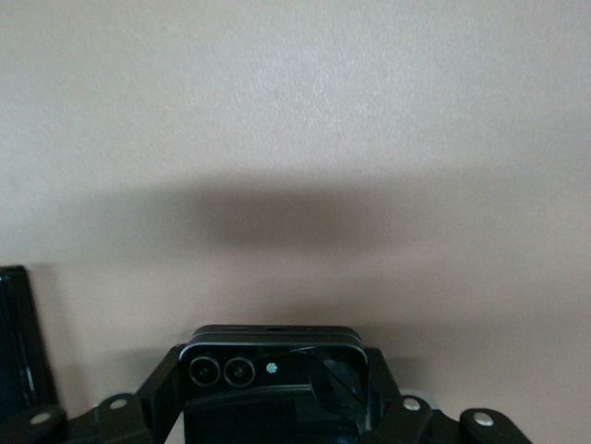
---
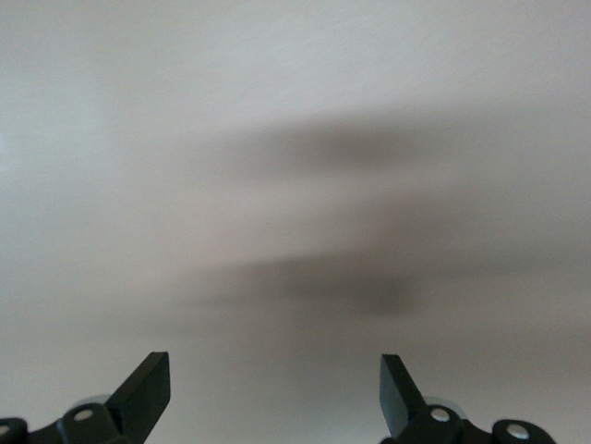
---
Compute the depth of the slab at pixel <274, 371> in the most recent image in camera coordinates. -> Around 27.1 cm.
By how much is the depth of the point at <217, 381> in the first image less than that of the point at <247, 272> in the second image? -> 11.5 cm.
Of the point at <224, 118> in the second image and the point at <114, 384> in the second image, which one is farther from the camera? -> The point at <114, 384> in the second image.
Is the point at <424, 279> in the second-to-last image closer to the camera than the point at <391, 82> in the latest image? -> Yes.
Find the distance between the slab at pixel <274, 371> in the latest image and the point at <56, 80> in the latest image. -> Around 24.3 cm.
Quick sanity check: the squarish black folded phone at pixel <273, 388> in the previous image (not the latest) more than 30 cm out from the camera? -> No.
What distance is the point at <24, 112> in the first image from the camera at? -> Around 13.0 cm.
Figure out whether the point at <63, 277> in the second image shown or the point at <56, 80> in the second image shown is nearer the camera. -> The point at <56, 80> in the second image shown.
